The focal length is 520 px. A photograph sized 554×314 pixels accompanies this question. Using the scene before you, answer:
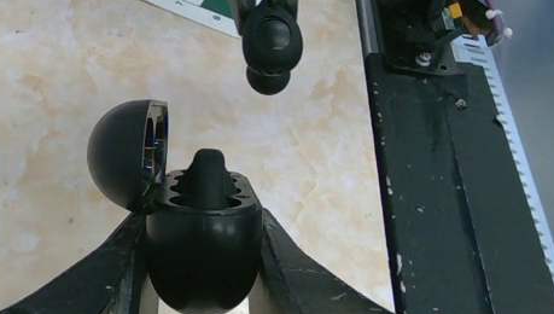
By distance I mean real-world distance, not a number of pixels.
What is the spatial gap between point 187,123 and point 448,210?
0.210 meters

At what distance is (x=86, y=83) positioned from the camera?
39.5 centimetres

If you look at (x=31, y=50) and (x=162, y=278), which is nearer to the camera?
(x=162, y=278)

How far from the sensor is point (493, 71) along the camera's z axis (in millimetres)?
529

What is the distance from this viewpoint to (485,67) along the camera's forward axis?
0.531 metres

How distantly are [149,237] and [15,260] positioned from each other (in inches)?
9.68

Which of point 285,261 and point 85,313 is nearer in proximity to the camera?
point 85,313

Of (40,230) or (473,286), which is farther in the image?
(473,286)

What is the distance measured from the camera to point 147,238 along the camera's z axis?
4.22 inches

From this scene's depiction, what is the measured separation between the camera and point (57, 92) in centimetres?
38.3

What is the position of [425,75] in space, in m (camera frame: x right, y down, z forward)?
(0.132, -0.074, 0.498)

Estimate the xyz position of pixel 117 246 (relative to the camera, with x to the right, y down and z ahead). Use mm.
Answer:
(-33, 19, 105)

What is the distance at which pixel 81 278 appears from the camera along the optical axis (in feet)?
0.287

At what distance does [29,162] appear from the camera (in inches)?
13.55

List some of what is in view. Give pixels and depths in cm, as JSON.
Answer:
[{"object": "black charging case", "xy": [203, 253], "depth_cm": 9.7}]

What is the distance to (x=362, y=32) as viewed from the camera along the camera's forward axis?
524 millimetres

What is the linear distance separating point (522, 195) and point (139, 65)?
32.4 cm

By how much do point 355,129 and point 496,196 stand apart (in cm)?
12.0
